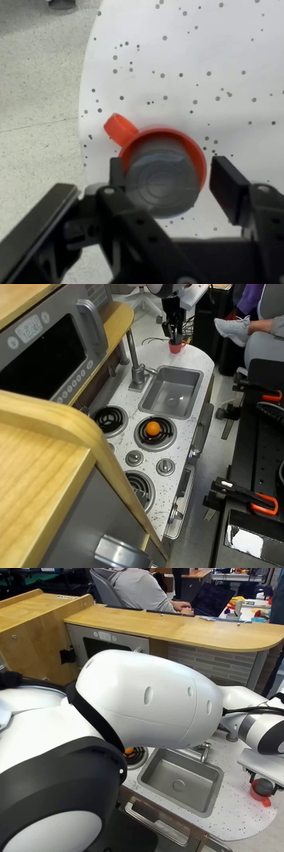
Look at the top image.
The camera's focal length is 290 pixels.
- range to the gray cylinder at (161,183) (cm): 15.4
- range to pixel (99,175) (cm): 22.9
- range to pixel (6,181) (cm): 83.8
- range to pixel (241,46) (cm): 19.9
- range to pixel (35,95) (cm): 76.2
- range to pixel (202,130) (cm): 21.5
